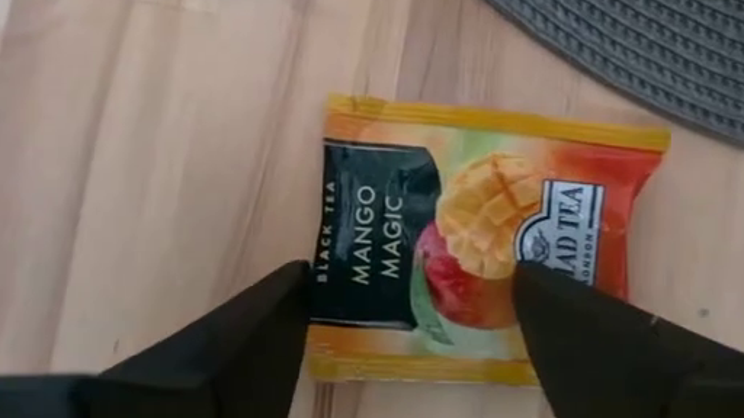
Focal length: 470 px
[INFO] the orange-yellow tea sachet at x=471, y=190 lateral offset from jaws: Right by 0.009 m.
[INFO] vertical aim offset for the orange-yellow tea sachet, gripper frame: Up by 0.027 m.
